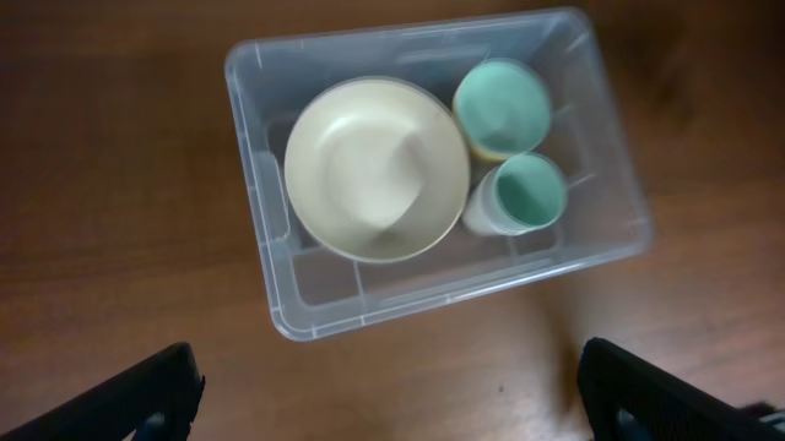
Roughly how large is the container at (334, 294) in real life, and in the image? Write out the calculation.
Real size ≈ 39.0 cm
Edge pixels: (249, 196), (619, 125)
Size in the image = √((619 − 249)² + (196 − 125)²) = 377 px
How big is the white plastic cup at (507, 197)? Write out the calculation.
Real size ≈ 11.1 cm
Edge pixels: (465, 209), (565, 182)
Size in the image = √((565 − 465)² + (209 − 182)²) = 104 px
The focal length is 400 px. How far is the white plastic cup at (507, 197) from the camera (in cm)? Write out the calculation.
Depth = focal length × real size ÷ size in the image = 400 × 11.1 ÷ 104 = 42.7 cm
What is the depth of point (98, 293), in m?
0.430
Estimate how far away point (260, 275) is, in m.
0.464
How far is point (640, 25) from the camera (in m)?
0.634
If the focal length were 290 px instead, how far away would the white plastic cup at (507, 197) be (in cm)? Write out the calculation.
Depth = focal length × real size ÷ size in the image = 290 × 11.1 ÷ 104 = 31.0 cm
